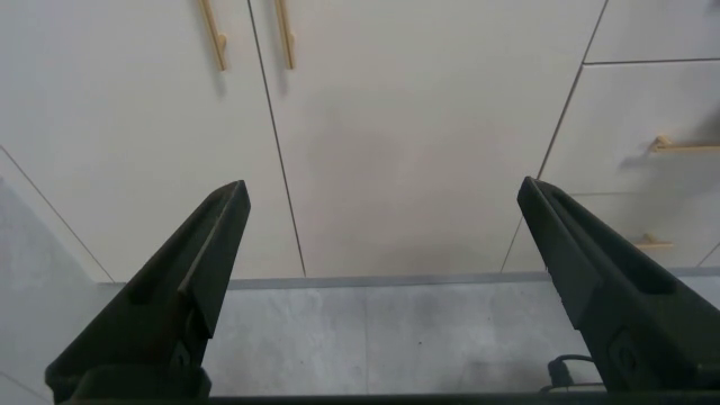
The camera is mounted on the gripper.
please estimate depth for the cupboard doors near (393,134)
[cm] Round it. Approximately 52 cm.
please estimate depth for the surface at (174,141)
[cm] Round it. Approximately 52 cm.
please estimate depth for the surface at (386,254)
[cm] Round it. Approximately 70 cm.
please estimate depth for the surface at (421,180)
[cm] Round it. Approximately 58 cm.
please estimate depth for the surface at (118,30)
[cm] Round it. Approximately 41 cm.
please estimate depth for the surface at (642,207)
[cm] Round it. Approximately 64 cm.
